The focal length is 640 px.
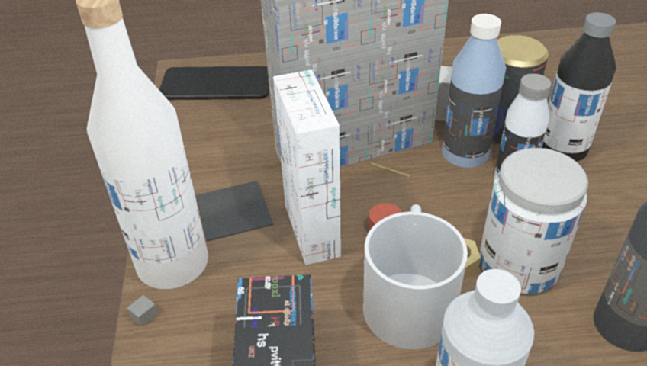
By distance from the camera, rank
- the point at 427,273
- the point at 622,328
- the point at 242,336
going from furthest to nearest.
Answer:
the point at 427,273 → the point at 622,328 → the point at 242,336

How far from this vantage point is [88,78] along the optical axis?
2.531 metres

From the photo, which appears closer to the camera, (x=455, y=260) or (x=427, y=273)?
(x=455, y=260)

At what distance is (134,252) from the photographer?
629 millimetres

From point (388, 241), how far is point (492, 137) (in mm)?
263

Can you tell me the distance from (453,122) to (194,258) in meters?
0.332

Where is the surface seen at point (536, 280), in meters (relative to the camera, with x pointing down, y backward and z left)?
(0.094, -0.620, -0.205)

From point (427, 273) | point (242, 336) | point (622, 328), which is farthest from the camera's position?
point (427, 273)

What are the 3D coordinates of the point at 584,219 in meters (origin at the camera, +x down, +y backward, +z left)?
(0.040, -0.713, -0.289)

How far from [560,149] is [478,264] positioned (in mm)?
212

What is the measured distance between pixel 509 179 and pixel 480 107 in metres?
0.164

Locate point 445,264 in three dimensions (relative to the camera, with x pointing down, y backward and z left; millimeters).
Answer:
(79, -621, -117)

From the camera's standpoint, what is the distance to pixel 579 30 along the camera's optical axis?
1007 mm

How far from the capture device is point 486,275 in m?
0.459

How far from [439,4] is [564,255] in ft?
0.946

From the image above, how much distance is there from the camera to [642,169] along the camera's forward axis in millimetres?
769

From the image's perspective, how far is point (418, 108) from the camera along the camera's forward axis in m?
0.769

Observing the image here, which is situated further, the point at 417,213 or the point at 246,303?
the point at 417,213

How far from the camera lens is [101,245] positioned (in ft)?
6.169

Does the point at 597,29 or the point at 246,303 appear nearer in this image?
the point at 246,303

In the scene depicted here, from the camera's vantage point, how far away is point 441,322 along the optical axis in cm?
57.9

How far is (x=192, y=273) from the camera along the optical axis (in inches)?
25.91

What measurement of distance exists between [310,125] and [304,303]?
15.3 cm
